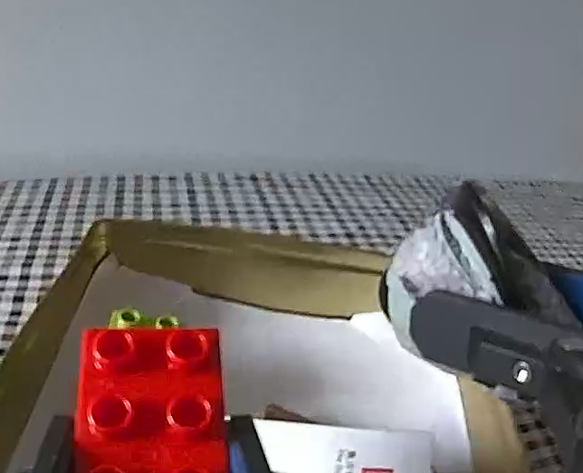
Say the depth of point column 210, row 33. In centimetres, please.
42.7 cm.
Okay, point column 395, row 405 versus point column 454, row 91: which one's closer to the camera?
Point column 395, row 405.
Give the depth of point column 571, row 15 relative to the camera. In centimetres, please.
52.0 cm.
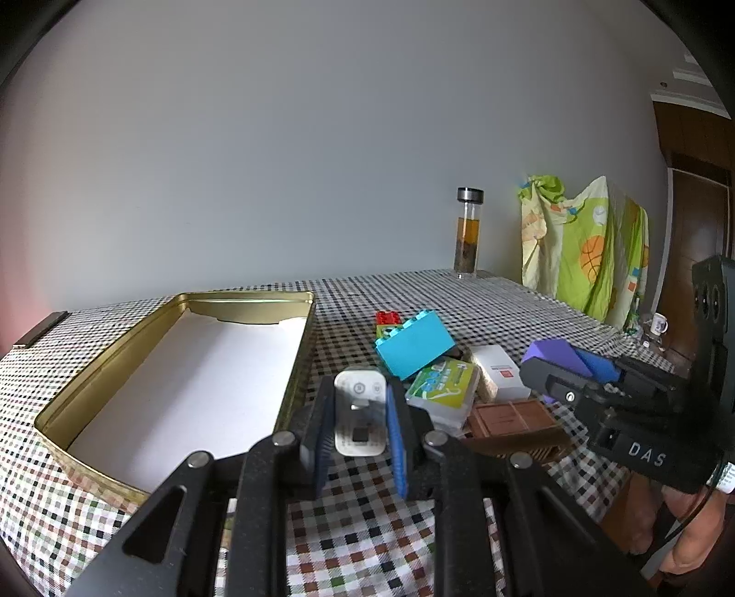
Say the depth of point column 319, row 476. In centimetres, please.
6.8 cm.
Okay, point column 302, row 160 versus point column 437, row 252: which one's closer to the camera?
Point column 302, row 160.
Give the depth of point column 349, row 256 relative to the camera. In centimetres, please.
59.2 cm.
